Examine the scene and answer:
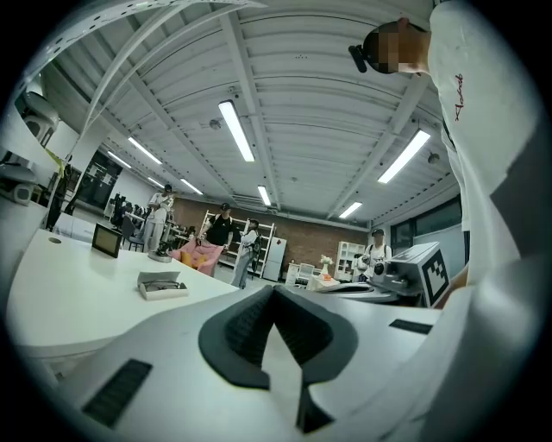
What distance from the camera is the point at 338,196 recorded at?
352.0 cm

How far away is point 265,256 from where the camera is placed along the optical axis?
439.2 cm

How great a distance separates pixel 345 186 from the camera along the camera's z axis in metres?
2.970

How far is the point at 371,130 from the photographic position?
1457 millimetres

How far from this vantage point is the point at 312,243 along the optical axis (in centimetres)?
464.6

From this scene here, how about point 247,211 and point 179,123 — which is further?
point 247,211

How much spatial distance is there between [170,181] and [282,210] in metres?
4.985

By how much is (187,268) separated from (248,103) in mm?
1978

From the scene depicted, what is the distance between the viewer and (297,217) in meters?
4.779

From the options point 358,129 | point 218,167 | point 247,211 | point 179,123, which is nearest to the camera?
point 358,129

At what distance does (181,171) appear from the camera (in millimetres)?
4025

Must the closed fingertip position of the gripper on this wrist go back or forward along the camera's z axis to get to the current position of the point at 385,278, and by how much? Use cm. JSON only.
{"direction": "forward", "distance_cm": 2.1}

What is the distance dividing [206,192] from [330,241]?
5253 millimetres

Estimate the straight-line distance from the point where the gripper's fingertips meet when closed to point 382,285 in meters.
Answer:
0.139

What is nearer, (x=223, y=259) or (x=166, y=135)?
(x=166, y=135)

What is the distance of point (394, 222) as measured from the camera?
351.6cm

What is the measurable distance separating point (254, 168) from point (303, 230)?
9.279 ft

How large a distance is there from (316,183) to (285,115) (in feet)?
6.315

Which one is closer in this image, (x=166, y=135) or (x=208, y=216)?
(x=166, y=135)

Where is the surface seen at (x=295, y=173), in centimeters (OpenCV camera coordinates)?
(51.2, -111.1, 303.0)

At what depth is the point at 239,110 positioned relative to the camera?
168.1 cm

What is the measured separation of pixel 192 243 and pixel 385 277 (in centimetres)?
249.9

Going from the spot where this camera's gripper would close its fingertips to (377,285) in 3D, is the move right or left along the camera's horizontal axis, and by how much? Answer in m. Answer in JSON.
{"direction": "right", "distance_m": 0.135}

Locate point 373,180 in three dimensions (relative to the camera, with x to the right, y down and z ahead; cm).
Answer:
(222.6, -85.9, 246.5)

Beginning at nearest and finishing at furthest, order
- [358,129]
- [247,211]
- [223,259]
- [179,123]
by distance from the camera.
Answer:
[358,129] → [179,123] → [223,259] → [247,211]

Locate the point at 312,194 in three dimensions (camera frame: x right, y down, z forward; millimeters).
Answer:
(1158, -733, 3802)

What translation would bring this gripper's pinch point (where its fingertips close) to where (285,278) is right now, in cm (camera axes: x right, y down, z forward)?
(37.7, 206.5, 427.3)
